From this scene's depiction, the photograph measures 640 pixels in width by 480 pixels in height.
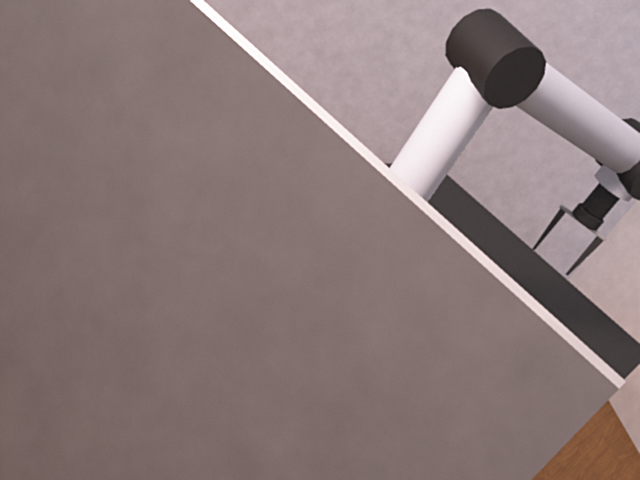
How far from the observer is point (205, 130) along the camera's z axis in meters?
0.756

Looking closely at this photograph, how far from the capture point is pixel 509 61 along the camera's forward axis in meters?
1.373

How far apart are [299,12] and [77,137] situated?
10.571ft

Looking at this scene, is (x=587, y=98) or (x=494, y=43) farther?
(x=587, y=98)

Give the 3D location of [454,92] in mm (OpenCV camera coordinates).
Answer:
(207, -227, 1439)

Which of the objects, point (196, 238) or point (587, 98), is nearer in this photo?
point (196, 238)

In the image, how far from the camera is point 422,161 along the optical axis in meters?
1.485

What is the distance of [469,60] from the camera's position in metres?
1.409

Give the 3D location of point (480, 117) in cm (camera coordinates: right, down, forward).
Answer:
(25.0, -19.1, 145.3)

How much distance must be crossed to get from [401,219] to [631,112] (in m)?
4.063

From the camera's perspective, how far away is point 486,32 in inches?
55.15

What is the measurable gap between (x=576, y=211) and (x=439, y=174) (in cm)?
44.3

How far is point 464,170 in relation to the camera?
176.30 inches

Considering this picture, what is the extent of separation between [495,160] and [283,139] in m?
3.864

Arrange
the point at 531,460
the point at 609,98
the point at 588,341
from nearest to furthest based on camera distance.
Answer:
1. the point at 531,460
2. the point at 588,341
3. the point at 609,98

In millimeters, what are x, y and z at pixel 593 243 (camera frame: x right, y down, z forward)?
(534, 7, 1822)

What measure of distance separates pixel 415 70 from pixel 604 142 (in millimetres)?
2596

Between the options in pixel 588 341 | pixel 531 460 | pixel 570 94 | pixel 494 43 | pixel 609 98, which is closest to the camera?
pixel 531 460

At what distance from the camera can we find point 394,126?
14.082ft

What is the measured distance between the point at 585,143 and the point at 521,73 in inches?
11.10

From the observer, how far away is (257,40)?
13.025 feet

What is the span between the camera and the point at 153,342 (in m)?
0.807

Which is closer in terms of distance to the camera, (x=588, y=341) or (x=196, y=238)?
(x=196, y=238)
